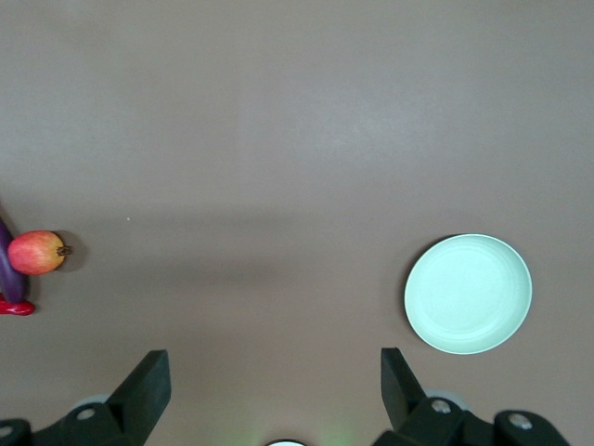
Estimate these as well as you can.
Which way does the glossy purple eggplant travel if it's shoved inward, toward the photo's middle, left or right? Right.
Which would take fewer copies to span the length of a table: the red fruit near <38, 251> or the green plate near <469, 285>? The green plate.
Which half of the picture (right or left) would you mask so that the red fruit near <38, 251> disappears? Left.
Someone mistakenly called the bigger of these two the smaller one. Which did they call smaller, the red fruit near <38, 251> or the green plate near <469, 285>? The green plate.
